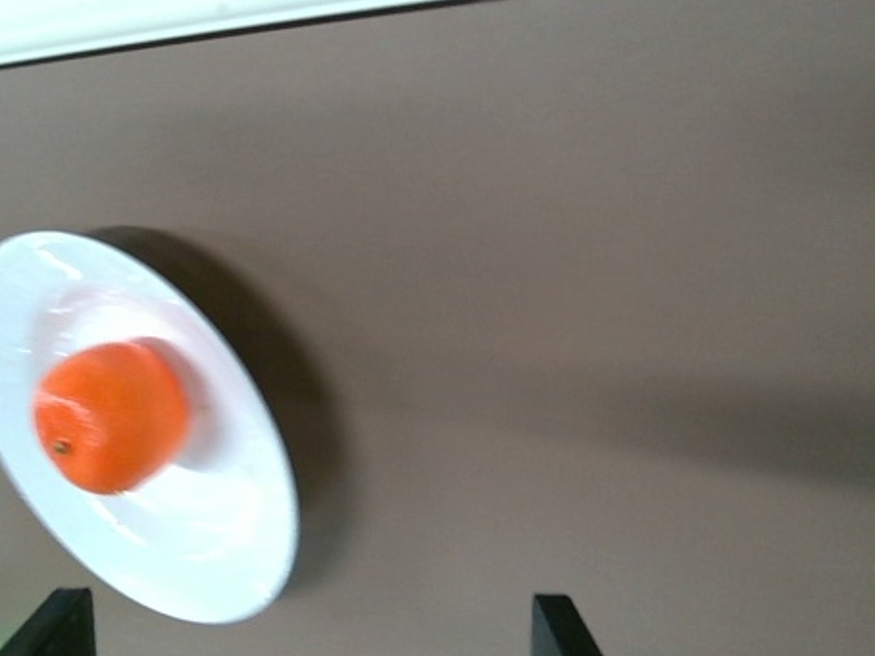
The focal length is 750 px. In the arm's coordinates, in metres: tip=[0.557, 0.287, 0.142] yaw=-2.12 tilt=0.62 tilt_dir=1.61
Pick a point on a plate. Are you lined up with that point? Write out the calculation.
Plate: pixel (200, 539)
Spot straight below the gripper: (534, 352)
Gap right in the image ≈ -0.170 m
Gap up in the image ≈ -0.149 m
Image right, in the arm's axes = (cos(yaw), sin(yaw)) = (cos(-2.12), sin(-2.12)) = (-0.522, -0.853)
Image up, in the arm's axes = (-sin(yaw), cos(yaw)) = (0.853, -0.522)
Move = gap right × image right + gap up × image up = -0.170 × (-0.522, -0.853) + (-0.149) × (0.853, -0.522) = (-0.038, 0.223) m
Goal = tip + move = (0.557, 0.287) + (-0.038, 0.223) = (0.519, 0.510) m
Length of the move = √((-0.038)² + 0.223²) = 0.226 m
Lined up (within 0.02 m)? 0.226 ≥ 0.02, so no
